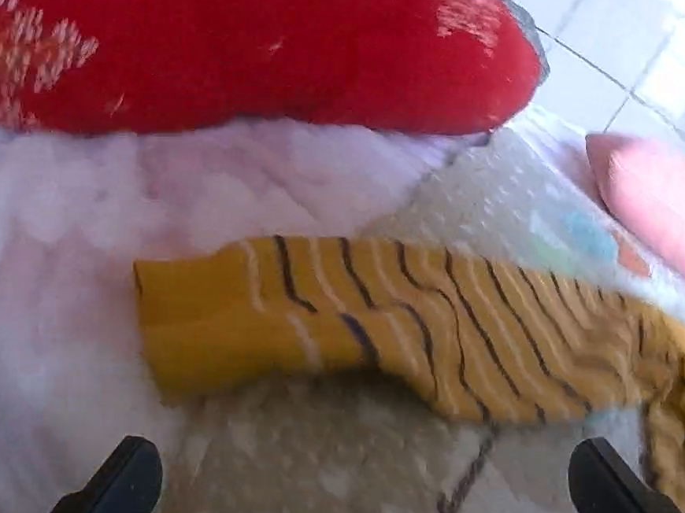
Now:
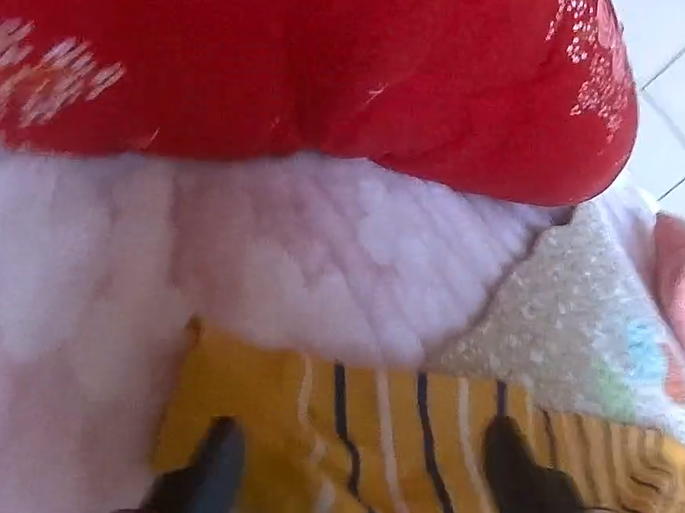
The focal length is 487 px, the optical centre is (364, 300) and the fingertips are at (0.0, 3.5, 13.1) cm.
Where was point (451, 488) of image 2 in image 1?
[396, 295]
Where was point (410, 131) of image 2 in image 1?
[310, 74]
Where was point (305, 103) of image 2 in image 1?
[223, 64]
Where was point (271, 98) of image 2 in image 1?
[198, 62]
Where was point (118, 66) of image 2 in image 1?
[94, 40]
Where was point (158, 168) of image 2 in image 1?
[127, 135]
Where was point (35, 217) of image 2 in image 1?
[46, 165]
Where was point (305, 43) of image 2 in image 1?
[211, 17]
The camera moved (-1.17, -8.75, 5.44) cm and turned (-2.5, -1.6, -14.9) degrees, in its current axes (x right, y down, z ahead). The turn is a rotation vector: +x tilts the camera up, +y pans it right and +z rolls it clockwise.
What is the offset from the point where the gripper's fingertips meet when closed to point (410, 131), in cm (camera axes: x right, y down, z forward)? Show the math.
Same point in image 1: (310, 74)
Lens distortion: too large to triangulate
Depth by eye ≈ 30.1 cm
Right of the camera ≈ 3.0 cm
Down from the camera ≈ -10.9 cm
From the fingertips = (right, down, depth) − fingertips = (3.0, -10.9, 30.1) − (0.0, 3.5, 13.1) = (3.0, -14.4, 17.0) cm
If I closed now, would that point be between the fingertips? no
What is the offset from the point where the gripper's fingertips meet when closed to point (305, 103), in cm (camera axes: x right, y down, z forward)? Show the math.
Same point in image 1: (223, 64)
Lens distortion: too large to triangulate
Depth by eye ≈ 23.3 cm
Right of the camera ≈ -3.0 cm
Down from the camera ≈ -10.0 cm
From the fingertips = (right, down, depth) − fingertips = (-3.0, -10.0, 23.3) − (0.0, 3.5, 13.1) = (-3.0, -13.5, 10.2) cm
If I closed now, would that point be between the fingertips? no
